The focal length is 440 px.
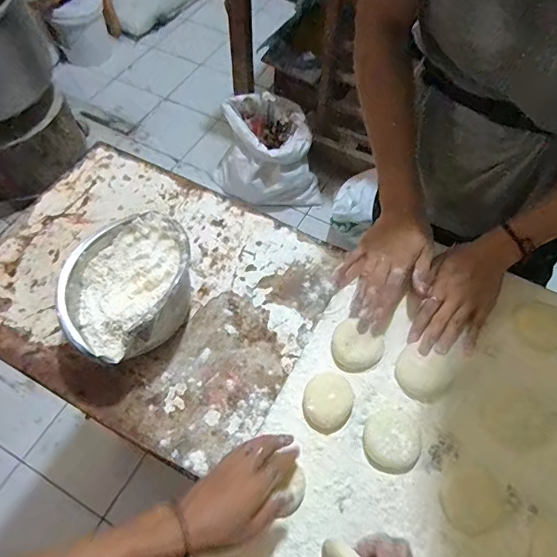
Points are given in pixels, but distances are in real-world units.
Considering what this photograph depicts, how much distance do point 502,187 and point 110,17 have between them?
2227 millimetres

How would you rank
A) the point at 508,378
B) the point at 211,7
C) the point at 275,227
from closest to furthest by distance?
the point at 508,378, the point at 275,227, the point at 211,7

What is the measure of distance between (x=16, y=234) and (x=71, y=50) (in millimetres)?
1803

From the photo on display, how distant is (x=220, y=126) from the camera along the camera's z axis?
196.1cm

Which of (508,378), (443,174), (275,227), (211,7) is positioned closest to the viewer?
(508,378)

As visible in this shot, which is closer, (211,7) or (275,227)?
(275,227)

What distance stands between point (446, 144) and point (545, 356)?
319 mm

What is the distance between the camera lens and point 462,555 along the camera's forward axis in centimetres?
47.6

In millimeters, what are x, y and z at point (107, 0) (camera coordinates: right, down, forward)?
(-820, -1331, 2131)

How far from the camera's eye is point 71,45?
2086mm

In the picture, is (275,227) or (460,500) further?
(275,227)

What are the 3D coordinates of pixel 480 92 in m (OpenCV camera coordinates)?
(0.266, -0.245, 0.586)

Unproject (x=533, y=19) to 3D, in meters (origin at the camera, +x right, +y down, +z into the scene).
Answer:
(0.302, -0.307, 0.527)

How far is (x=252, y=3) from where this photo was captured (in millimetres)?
1502

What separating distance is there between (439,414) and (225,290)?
0.338 metres

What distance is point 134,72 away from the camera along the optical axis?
221.0 cm

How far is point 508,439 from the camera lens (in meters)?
0.534

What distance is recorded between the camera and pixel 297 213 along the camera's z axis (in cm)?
170.4

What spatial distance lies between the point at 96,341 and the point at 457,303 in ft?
1.542

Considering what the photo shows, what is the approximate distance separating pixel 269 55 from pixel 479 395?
1.480 m

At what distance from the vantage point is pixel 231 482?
44.0cm

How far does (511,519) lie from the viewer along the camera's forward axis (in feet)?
1.622

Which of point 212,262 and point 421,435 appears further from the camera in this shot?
point 212,262
